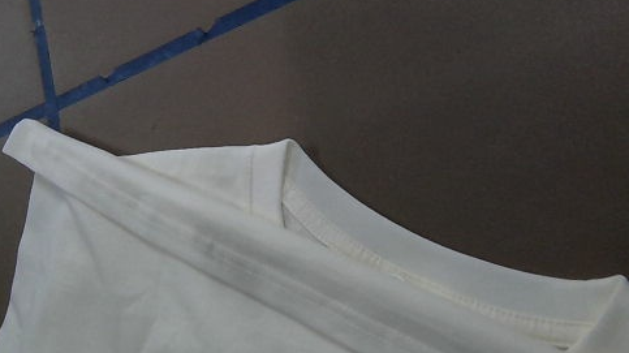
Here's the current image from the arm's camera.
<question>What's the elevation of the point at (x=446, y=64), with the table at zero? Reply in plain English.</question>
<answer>Its height is 0 mm.</answer>
